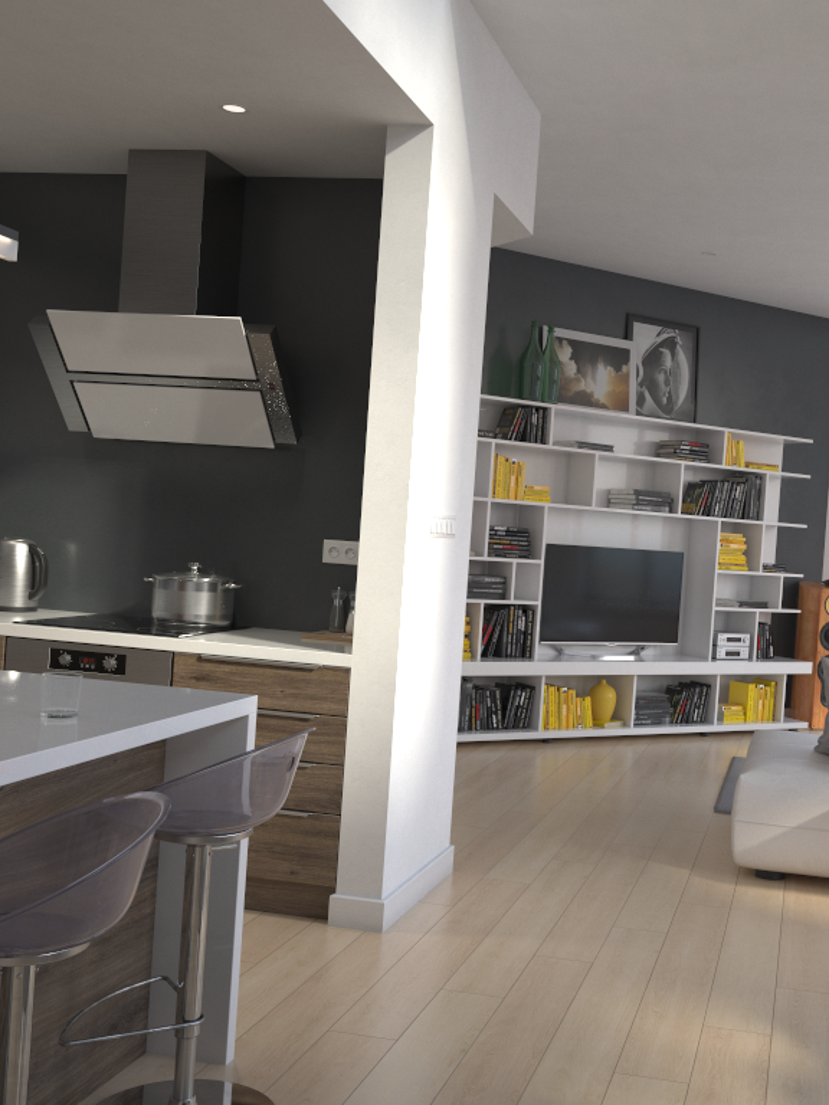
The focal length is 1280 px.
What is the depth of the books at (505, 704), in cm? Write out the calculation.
Edge pixels: (503, 683), (507, 728)
Actual span ≈ 27.0 cm
Span in the image = sqrt((507 - 503)^2 + (728 - 683)^2) = 45 px
Depth = focal length * actual span / span in the image = 1280 * 27.0 / 45 = 768.0 cm
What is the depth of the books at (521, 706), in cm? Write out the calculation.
Edge pixels: (525, 684), (514, 729)
Actual span ≈ 28.2 cm
Span in the image = sqrt((525 - 514)^2 + (729 - 684)^2) = 46 px
Depth = focal length * actual span / span in the image = 1280 * 28.2 / 46 = 784.7 cm
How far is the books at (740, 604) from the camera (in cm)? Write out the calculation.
Edge pixels: (715, 602), (770, 605)
Actual span ≈ 38.7 cm
Span in the image = sqrt((770 - 715)^2 + (605 - 602)^2) = 55 px
Depth = focal length * actual span / span in the image = 1280 * 38.7 / 55 = 900.7 cm
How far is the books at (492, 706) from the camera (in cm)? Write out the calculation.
Edge pixels: (488, 686), (493, 731)
Actual span ≈ 27.1 cm
Span in the image = sqrt((493 - 488)^2 + (731 - 686)^2) = 45 px
Depth = focal length * actual span / span in the image = 1280 * 27.1 / 45 = 770.8 cm
